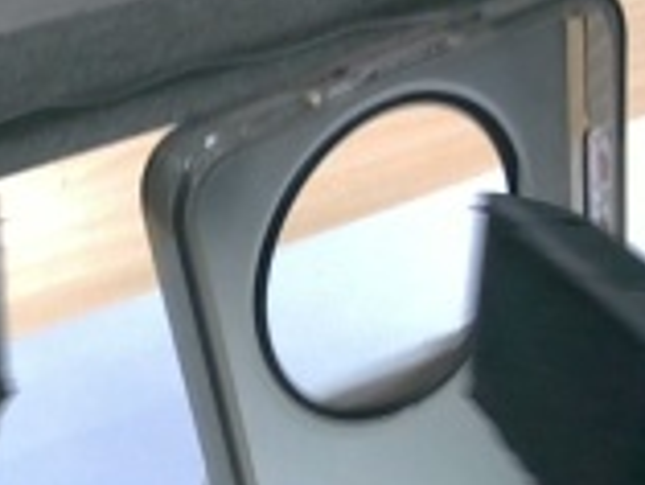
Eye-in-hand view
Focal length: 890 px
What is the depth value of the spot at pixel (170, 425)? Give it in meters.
The spot at pixel (170, 425) sits 0.26 meters from the camera.
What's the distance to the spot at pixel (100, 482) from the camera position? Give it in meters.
The z-distance from the camera to the spot at pixel (100, 482) is 0.25 meters.
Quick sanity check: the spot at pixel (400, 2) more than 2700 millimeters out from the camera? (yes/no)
no
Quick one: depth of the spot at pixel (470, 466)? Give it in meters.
Seen from the camera, the spot at pixel (470, 466) lies at a depth of 0.16 meters.
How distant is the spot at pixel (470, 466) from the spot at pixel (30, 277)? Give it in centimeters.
The estimated distance from the spot at pixel (470, 466) to the spot at pixel (30, 277) is 21 centimeters.
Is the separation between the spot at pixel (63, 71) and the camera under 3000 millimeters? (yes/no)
yes
